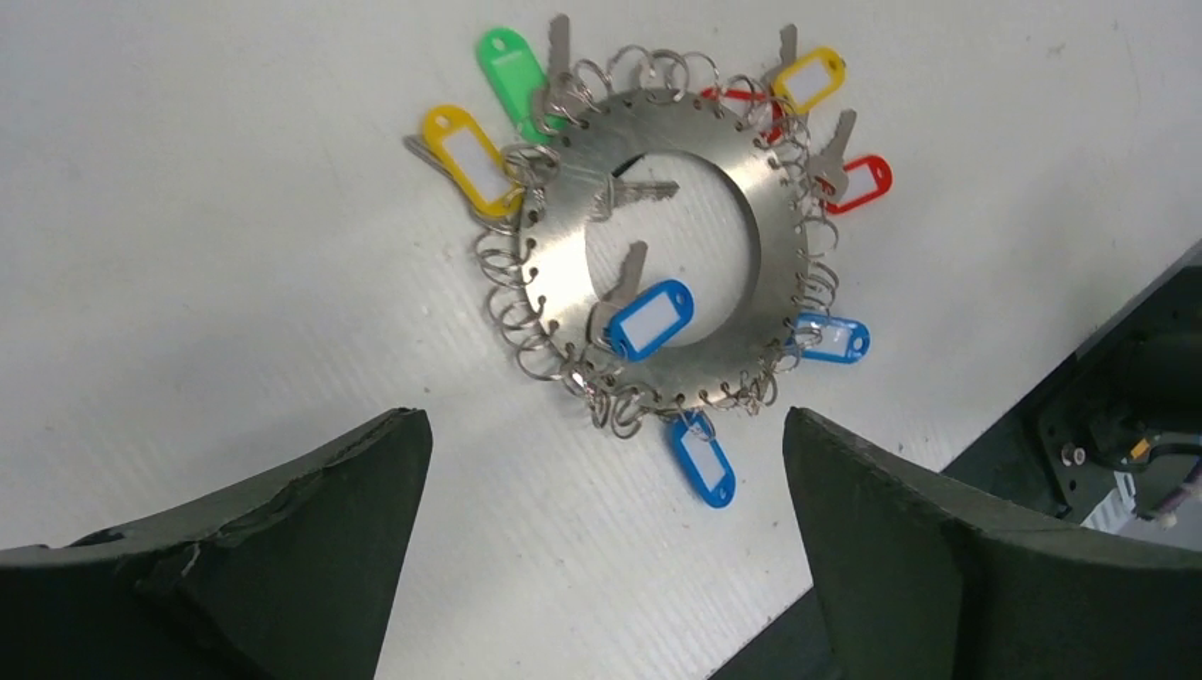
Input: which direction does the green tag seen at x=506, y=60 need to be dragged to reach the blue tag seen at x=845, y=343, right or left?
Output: right
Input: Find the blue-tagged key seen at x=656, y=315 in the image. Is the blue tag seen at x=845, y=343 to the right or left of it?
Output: right
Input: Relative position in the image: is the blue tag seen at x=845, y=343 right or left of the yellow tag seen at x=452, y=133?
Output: right
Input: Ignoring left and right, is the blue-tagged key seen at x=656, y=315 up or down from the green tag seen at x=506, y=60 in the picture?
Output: down
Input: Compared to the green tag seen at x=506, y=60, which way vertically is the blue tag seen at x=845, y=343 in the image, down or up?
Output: down
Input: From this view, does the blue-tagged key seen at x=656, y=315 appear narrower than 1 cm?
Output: No.
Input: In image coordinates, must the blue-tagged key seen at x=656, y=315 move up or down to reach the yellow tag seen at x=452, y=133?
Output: up
